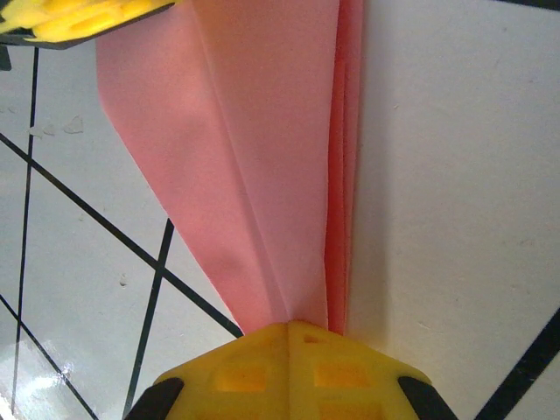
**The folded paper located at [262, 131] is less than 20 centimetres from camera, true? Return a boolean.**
true

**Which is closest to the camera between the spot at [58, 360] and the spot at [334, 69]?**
the spot at [334, 69]

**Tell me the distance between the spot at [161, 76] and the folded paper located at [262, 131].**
4.1 centimetres

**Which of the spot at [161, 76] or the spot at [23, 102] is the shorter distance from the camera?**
the spot at [161, 76]

